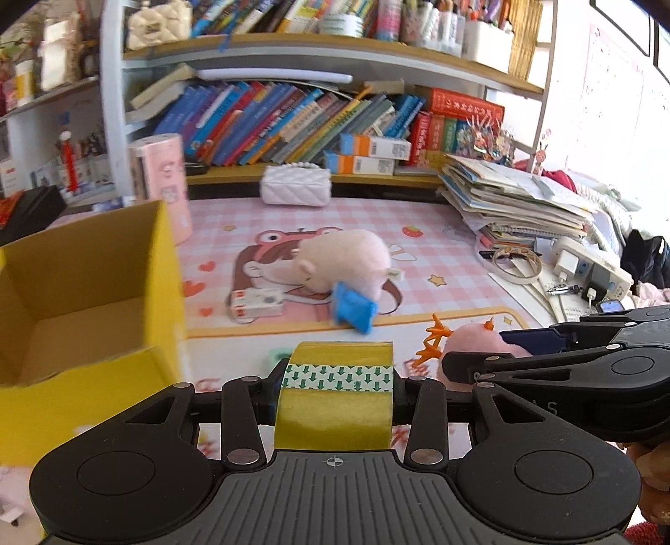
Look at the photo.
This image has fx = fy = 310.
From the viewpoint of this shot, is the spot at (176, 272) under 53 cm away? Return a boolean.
true
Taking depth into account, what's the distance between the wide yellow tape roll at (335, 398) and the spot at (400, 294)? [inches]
11.6 in
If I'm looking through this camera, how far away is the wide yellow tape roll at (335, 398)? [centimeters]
9.5 cm
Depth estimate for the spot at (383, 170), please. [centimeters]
62.1 cm
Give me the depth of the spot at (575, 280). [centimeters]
41.4 cm
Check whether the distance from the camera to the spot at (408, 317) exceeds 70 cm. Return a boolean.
false
